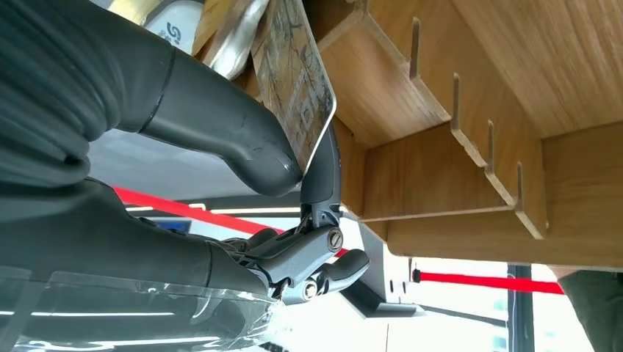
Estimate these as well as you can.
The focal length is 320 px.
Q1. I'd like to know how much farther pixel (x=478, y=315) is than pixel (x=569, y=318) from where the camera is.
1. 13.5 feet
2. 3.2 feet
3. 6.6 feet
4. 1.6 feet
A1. 4

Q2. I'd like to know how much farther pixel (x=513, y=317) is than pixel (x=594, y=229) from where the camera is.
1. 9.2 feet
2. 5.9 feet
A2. 1

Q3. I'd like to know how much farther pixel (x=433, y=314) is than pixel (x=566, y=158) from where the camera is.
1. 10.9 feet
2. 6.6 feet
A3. 1

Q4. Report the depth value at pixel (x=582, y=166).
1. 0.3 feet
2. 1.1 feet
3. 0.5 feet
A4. 3

